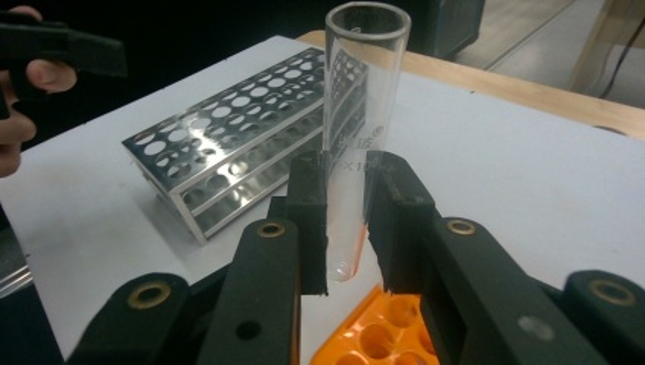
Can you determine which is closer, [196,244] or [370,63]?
[370,63]

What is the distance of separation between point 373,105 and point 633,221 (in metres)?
0.32

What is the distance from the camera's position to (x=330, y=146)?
0.08 meters

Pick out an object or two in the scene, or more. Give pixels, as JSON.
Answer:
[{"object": "glass test tube", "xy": [355, 137]}]

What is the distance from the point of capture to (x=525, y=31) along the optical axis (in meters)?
2.12

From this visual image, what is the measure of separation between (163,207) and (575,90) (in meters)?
1.65

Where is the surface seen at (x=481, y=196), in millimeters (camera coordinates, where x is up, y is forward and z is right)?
(-14, 305, 148)

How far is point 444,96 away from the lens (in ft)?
1.42

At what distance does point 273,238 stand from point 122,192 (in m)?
0.36

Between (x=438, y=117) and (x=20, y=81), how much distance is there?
0.39m

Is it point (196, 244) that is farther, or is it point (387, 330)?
point (196, 244)

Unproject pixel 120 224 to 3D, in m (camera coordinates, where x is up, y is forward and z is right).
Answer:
(-0.042, 0.330, -0.202)

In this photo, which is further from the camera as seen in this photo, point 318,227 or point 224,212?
point 224,212

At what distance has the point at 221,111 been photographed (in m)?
0.32

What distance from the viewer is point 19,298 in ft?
1.11

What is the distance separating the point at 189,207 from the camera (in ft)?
0.91

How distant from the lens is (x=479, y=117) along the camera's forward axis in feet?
1.28

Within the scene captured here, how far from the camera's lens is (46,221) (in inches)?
13.53
